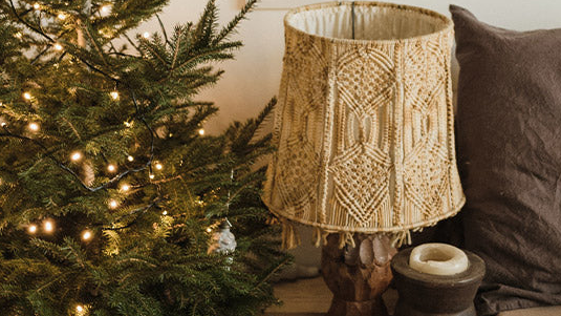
At what distance from the camera does the ceramic candle holder appear, in centimeters? About 134 centimeters
Please determine how far apart the table lamp at 364,147 and the wooden lamp base at 355,293 are. Report lengths in centimeters. About 24 centimeters
Depth of the white pillar candle from the viewer, in centimeters? About 139 centimeters
What's the straight distance from the ceramic candle holder at 437,306 over to the white pillar candle at 438,259, in centimeters? About 7 centimeters
